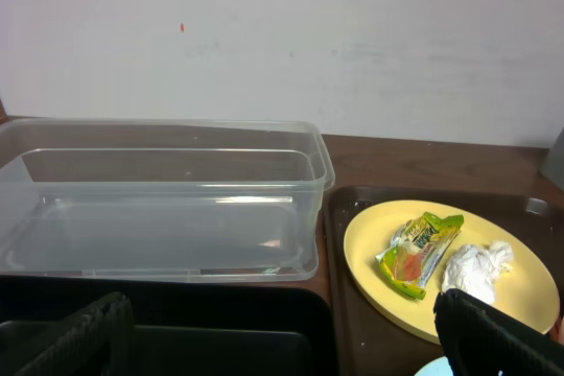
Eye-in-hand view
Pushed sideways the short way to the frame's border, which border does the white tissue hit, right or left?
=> right
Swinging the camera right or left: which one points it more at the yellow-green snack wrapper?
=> right
